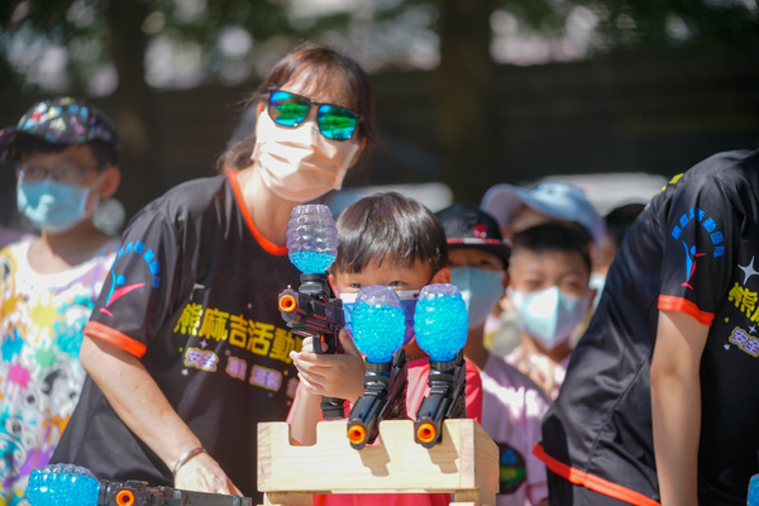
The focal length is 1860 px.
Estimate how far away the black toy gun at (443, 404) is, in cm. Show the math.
Opposite edges: (457, 353), (433, 446)
Physical size ≈ 20.0 cm
Apparent size = √((457 - 433)² + (446 - 353)²) = 96 px
Distance from the camera = focal length × physical size / apparent size = 1860 × 20.0 / 96 = 387.5 cm
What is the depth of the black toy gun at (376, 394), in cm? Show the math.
Opposite edges: (402, 348), (355, 449)
Physical size ≈ 23.4 cm
Apparent size = √((402 - 355)² + (449 - 348)²) = 111 px
Distance from the camera = focal length × physical size / apparent size = 1860 × 23.4 / 111 = 392.1 cm
